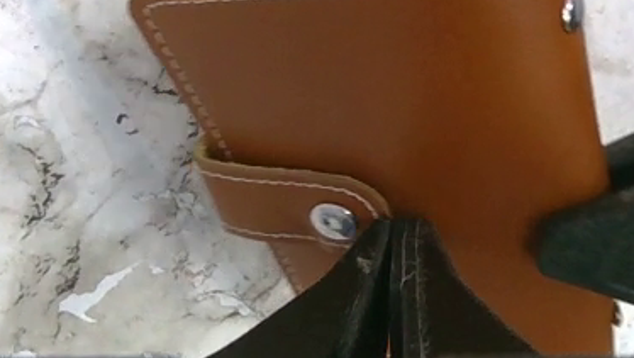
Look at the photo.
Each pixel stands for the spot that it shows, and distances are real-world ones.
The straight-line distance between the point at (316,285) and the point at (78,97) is ten centimetres.
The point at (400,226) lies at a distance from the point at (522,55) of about four centimetres.
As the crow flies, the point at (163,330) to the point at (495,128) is twelve centimetres.
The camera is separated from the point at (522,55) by eleven centimetres.
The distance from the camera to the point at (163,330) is twenty centimetres.
